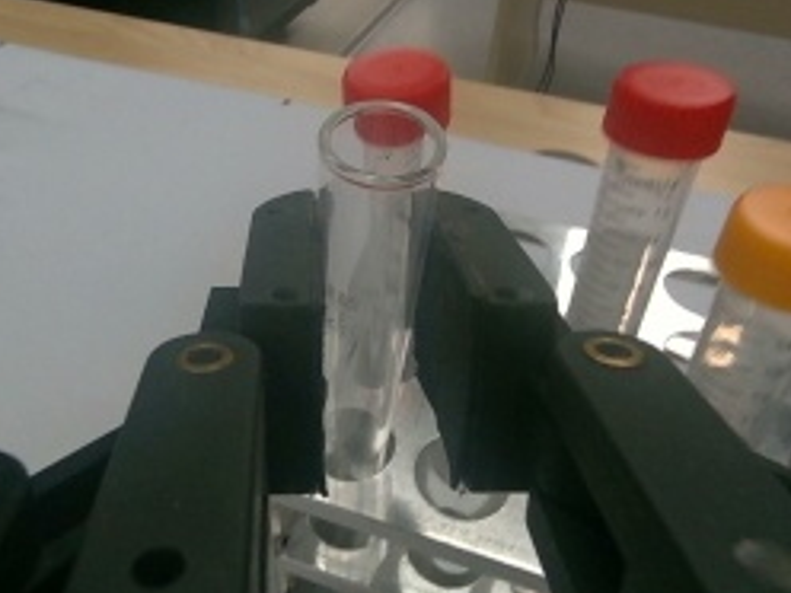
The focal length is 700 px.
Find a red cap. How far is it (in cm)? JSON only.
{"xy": [668, 109], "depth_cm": 12.0}
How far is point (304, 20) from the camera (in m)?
2.087
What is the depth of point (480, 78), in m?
1.843
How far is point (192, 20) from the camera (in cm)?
151.5
